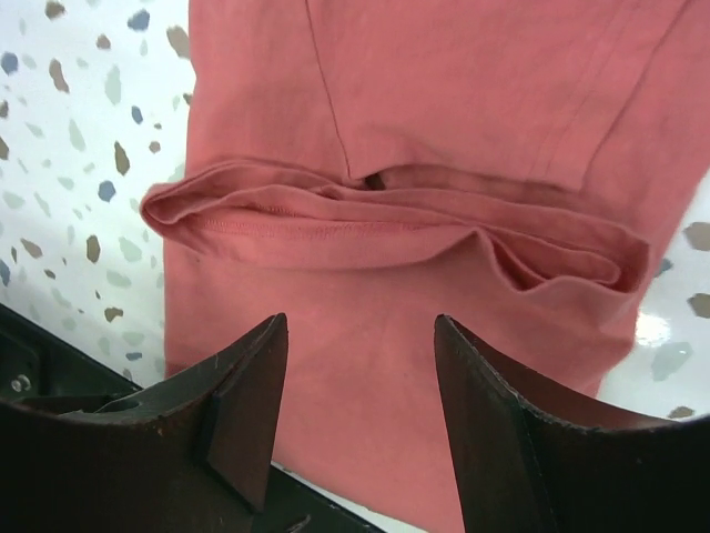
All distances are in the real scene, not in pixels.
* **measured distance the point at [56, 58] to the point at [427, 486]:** 340mm.
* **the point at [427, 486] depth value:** 256mm.
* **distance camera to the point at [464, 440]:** 104mm.
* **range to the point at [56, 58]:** 261mm.
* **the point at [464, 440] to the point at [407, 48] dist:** 167mm.
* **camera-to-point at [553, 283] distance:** 178mm.
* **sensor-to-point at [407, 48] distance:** 195mm.
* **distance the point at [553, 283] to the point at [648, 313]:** 54mm.
